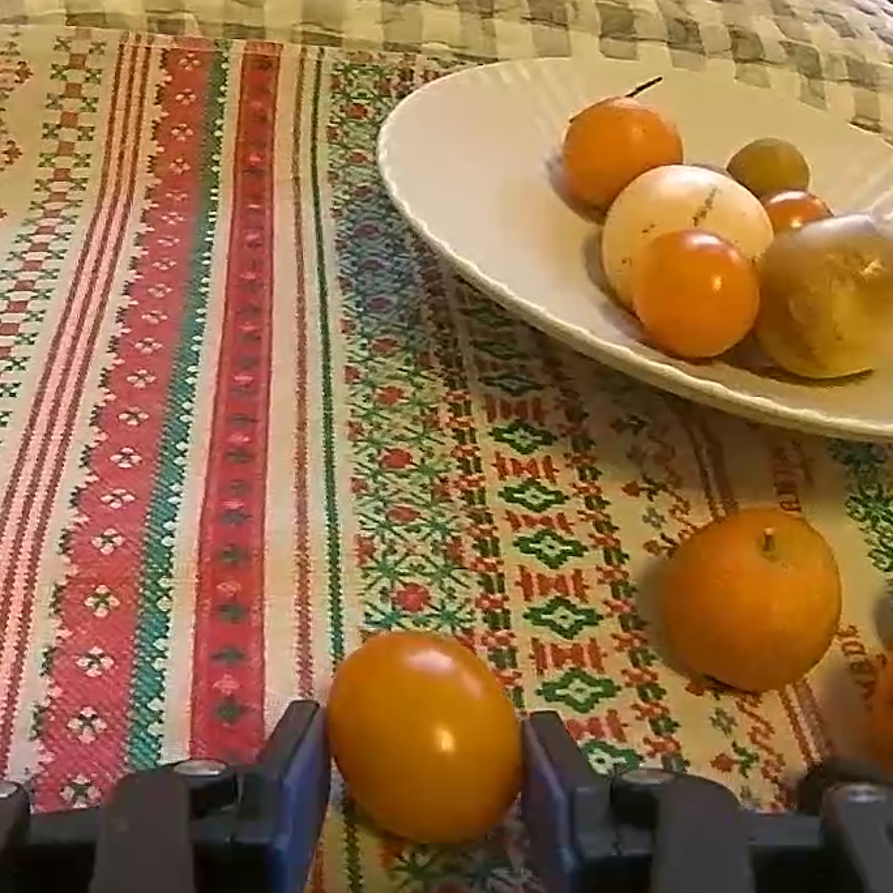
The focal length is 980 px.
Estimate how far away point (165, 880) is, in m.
0.079
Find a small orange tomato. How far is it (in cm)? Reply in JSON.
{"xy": [426, 751], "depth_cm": 13.9}
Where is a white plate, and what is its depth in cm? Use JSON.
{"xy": [491, 174], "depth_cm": 28.5}
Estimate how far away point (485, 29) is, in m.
0.350
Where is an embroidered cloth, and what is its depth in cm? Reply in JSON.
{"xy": [139, 422], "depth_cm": 23.3}
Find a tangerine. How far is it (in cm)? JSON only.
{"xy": [752, 598], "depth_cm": 18.0}
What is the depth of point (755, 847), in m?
0.092
